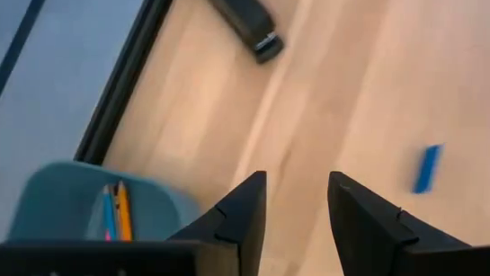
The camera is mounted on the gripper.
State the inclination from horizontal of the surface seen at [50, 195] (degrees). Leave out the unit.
79
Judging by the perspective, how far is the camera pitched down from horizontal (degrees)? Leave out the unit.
75
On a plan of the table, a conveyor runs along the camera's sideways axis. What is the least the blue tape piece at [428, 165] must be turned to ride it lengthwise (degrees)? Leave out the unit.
69
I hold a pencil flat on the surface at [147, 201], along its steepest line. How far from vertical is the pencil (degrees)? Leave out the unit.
84
